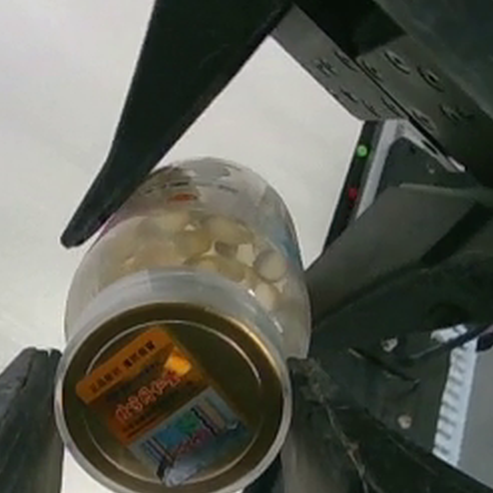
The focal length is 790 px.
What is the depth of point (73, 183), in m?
0.485
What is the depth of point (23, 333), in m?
0.434
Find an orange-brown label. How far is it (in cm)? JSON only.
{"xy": [137, 387], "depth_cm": 12.0}
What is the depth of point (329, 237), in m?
0.566
